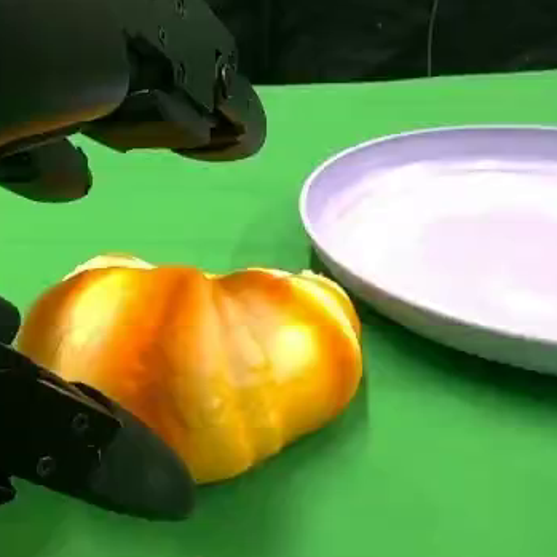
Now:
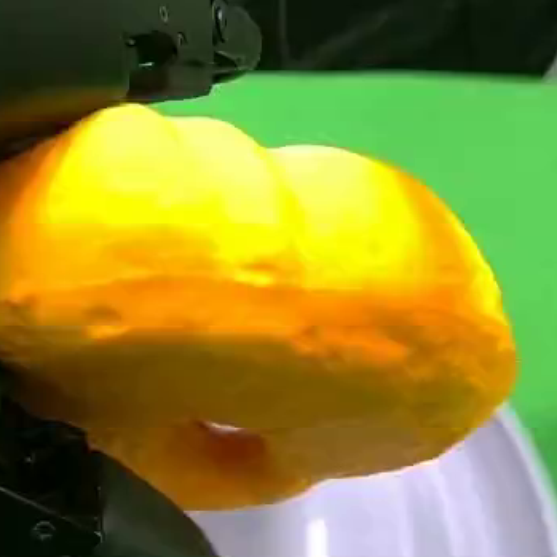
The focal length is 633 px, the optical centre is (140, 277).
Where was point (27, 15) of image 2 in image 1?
on the gripper
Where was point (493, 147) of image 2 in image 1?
out of view
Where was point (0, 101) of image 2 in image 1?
on the gripper
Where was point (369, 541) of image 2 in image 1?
out of view
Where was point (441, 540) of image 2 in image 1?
out of view
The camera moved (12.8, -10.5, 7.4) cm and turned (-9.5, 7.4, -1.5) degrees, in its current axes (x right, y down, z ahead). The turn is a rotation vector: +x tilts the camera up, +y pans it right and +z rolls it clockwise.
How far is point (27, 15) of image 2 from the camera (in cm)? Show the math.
In image 1: it moves with the camera, so can't triangulate
Estimated depth ≈ 7.3 cm
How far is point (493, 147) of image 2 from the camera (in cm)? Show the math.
In image 1: out of view, so can't triangulate
Estimated depth ≈ 36.2 cm
